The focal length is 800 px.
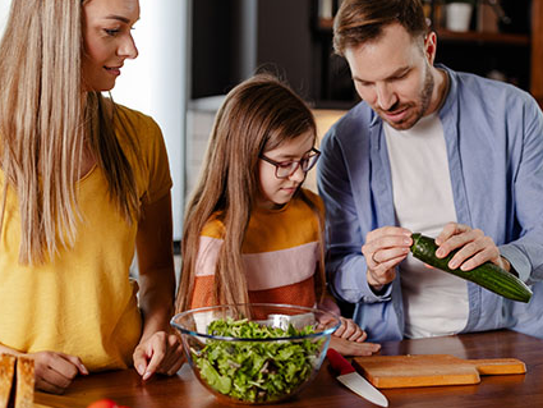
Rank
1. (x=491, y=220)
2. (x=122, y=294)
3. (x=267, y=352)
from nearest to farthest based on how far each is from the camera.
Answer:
(x=267, y=352)
(x=122, y=294)
(x=491, y=220)

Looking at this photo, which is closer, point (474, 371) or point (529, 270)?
point (474, 371)

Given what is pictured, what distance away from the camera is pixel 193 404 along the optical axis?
4.74 feet

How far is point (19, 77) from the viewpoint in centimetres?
154

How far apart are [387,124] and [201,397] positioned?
1.04 m

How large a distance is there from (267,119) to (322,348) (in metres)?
0.67

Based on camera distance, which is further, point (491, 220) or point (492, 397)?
point (491, 220)

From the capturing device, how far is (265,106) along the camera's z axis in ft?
6.31

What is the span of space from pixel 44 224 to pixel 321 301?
85 cm

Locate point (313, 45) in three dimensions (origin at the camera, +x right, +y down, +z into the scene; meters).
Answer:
(0.20, -0.75, 3.79)

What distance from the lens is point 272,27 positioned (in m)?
3.50

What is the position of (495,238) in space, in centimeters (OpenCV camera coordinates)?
(60, 9, 212)

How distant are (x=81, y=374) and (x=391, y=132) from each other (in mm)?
1091

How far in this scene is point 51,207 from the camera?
1554mm

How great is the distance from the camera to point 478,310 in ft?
6.81

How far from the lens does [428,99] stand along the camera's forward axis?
6.72ft

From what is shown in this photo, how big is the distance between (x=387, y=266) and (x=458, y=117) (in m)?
0.55

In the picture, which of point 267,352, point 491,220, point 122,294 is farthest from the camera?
point 491,220

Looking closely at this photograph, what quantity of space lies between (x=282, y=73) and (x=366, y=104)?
1309 mm

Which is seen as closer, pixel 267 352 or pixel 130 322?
pixel 267 352

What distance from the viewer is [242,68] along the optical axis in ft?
11.9

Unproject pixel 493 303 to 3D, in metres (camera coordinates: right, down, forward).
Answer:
(0.59, 0.26, 2.08)

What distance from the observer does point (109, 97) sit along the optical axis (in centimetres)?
179
